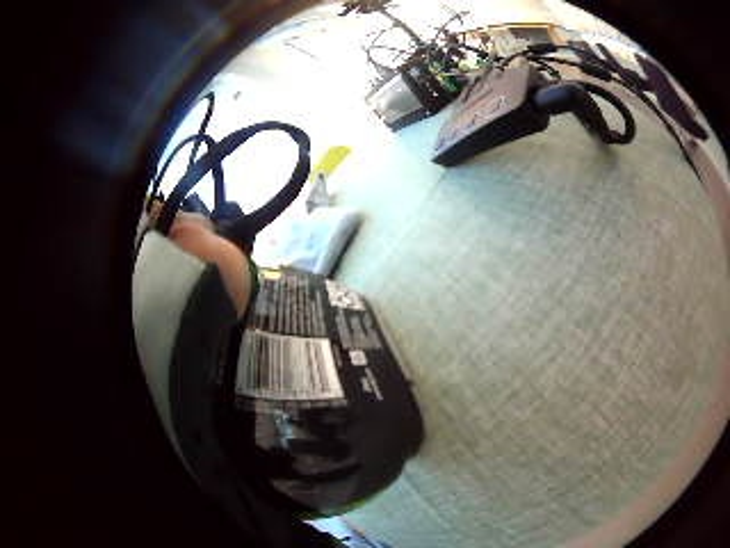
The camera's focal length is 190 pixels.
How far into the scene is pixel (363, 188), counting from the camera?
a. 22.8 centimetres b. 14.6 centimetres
a.

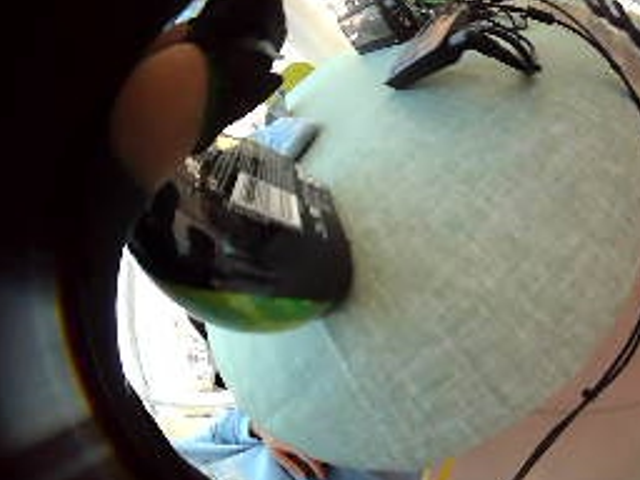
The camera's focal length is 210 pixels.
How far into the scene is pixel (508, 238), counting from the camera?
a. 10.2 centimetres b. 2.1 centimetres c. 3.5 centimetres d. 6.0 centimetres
d.

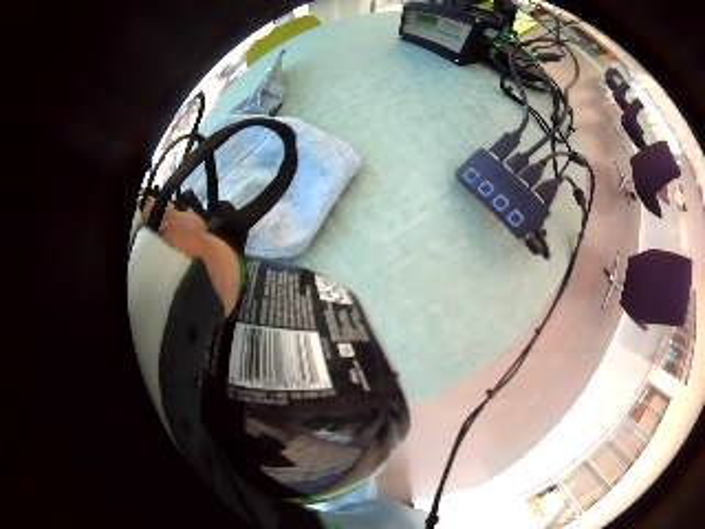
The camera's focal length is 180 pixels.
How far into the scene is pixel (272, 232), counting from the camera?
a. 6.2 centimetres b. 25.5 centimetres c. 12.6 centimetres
c.

